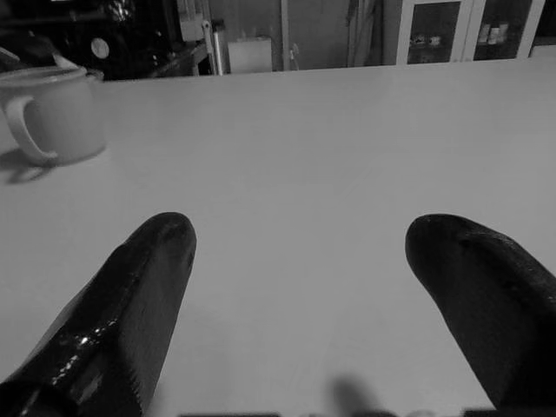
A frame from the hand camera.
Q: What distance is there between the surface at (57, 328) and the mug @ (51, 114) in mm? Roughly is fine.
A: ~327 mm.
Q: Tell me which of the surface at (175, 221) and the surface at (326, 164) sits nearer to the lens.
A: The surface at (175, 221).
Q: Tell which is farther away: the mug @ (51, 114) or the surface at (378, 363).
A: The mug @ (51, 114).
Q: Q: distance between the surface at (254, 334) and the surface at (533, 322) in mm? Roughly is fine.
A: ~117 mm.
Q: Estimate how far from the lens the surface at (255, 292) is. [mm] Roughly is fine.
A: ~178 mm.
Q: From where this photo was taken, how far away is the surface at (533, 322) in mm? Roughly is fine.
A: ~62 mm.
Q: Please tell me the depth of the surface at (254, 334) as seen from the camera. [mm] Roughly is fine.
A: ~158 mm.
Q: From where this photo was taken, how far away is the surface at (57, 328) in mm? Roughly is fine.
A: ~58 mm.
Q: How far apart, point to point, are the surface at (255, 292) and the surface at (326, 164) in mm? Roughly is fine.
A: ~164 mm.
